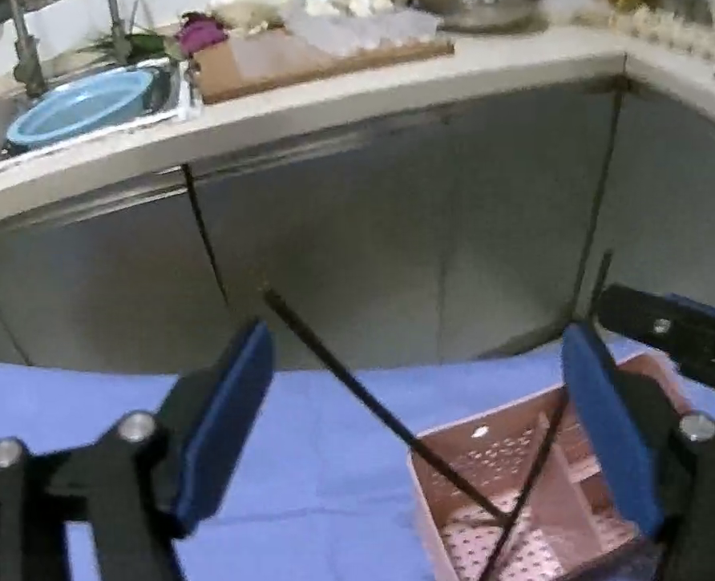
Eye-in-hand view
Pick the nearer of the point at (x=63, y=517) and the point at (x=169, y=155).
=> The point at (x=63, y=517)
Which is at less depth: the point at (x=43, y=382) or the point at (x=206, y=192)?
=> The point at (x=43, y=382)
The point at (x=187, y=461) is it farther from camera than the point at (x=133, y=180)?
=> No
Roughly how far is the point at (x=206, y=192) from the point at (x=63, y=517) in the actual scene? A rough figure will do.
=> 23 in
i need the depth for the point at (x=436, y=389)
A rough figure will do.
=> 16 in
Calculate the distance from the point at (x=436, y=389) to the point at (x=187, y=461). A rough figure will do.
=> 13 in
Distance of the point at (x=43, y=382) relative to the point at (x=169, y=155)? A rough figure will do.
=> 12 in
